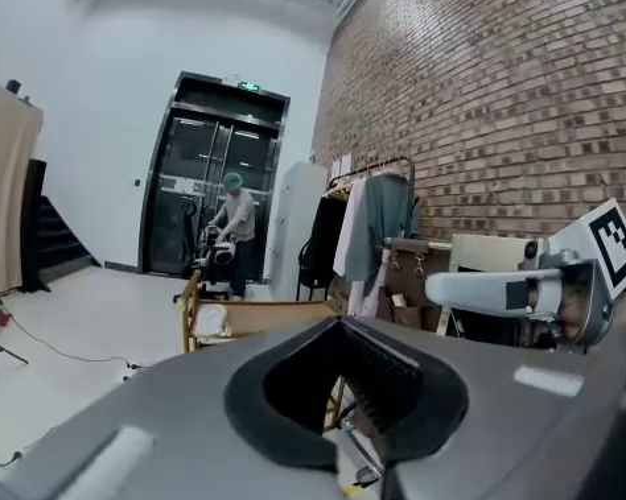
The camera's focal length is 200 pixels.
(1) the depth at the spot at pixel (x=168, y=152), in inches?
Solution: 101
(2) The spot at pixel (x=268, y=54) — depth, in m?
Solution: 2.56
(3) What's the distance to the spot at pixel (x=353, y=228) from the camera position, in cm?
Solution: 92
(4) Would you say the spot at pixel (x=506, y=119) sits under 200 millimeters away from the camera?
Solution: no
